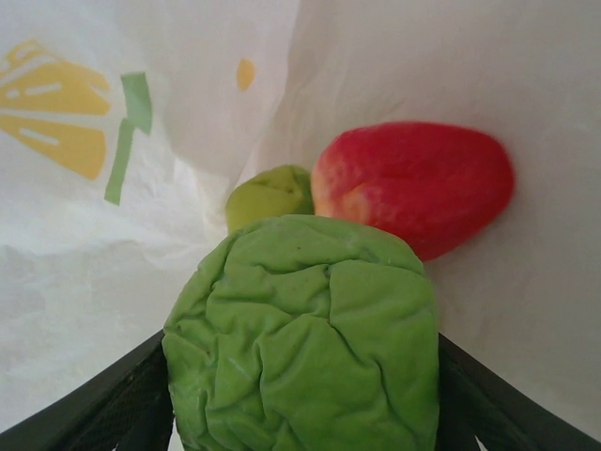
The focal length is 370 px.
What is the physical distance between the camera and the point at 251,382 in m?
0.072

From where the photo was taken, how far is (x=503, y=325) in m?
0.129

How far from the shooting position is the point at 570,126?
0.368 feet

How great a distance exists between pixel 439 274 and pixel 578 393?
58 mm

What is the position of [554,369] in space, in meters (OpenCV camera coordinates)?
(0.081, 0.046, 0.115)

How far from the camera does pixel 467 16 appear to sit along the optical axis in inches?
5.62

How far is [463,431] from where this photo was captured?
76 mm

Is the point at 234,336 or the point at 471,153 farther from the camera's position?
the point at 471,153

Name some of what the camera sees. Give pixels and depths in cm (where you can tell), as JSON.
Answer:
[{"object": "red apple", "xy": [413, 188], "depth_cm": 11.9}, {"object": "smaller green fruit", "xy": [271, 195]}, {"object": "wrinkled green fruit", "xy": [300, 338], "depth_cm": 7.4}]

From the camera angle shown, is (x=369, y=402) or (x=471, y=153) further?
(x=471, y=153)

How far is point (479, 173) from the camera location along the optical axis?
0.395ft

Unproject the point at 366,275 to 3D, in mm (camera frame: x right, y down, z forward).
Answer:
(15, 11, 81)

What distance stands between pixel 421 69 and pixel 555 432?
14.5cm

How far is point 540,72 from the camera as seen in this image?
12.0 centimetres

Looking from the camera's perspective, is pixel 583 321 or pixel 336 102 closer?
pixel 583 321

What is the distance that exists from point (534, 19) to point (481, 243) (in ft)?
0.254

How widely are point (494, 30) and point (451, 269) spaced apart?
3.56 inches

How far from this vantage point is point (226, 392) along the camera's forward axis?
0.073 m
